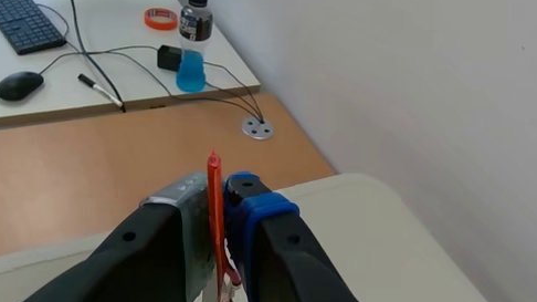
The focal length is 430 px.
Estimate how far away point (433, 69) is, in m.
0.654
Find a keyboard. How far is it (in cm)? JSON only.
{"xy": [30, 31], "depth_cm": 102.1}
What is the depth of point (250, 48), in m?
1.112
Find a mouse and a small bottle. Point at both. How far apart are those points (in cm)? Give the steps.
Mouse: pixel (14, 86), depth ≈ 86.6 cm
Small bottle: pixel (197, 19), depth ≈ 87.2 cm
Gap across the image ≈ 39.3 cm
Depth gap = 87.2 - 86.6 = 0.6 cm
Total distance = √(gap across the image² + depth gap²) = √(39.3² + 0.6²) = 39.3 cm
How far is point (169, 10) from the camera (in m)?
1.220
